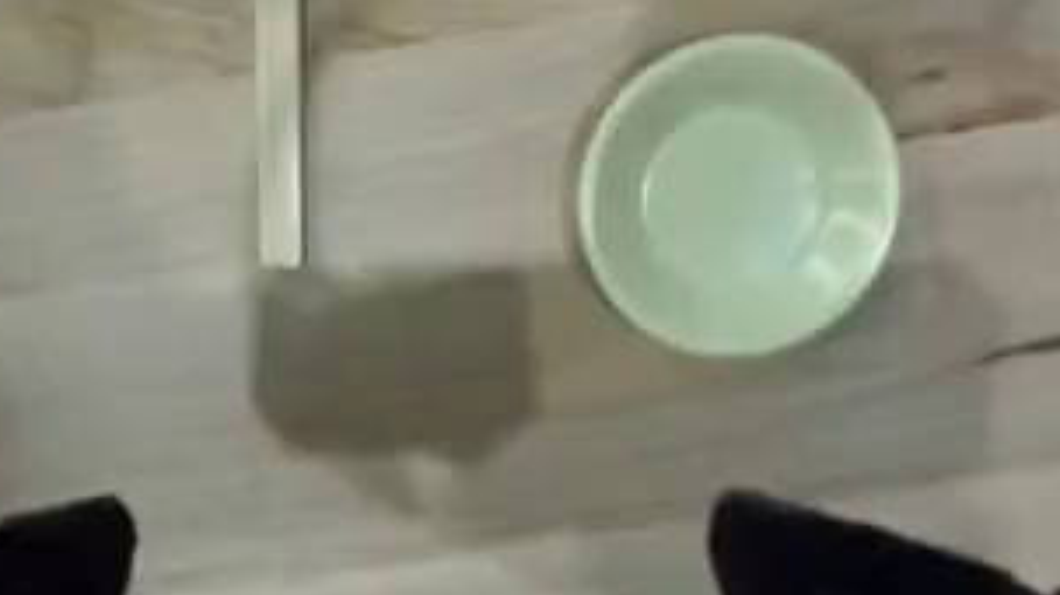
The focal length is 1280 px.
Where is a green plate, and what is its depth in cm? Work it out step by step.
Location: (739, 162)
Edge pixels: (578, 196), (897, 196)
Apparent size = 897 - 578 = 319 px
Physical size ≈ 7.8 cm
Depth = focal length · physical size / apparent size = 1280 · 7.8 / 319 = 31.3 cm
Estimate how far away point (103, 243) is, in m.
0.342
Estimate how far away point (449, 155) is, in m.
0.332
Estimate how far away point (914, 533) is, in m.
0.349
